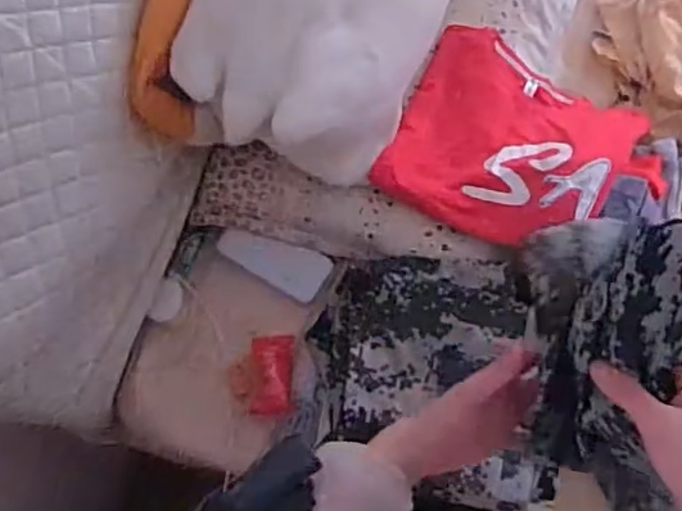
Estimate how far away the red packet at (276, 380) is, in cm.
96.7
